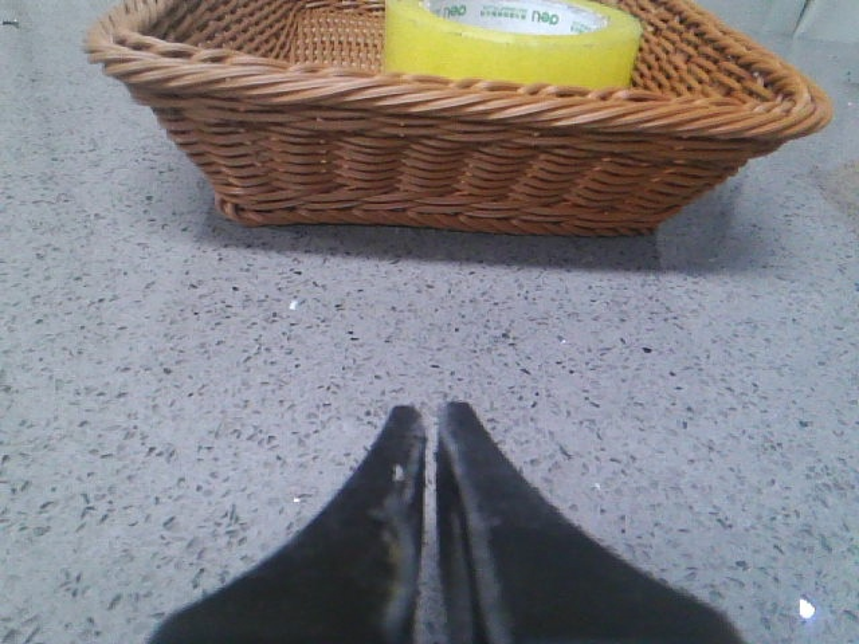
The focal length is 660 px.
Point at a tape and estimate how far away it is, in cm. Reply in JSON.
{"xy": [510, 38], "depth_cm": 25.0}
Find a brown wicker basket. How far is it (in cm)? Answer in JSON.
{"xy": [457, 149], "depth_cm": 21.3}
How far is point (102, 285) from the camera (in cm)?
21.2
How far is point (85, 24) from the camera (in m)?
0.428
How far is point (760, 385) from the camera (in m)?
0.203
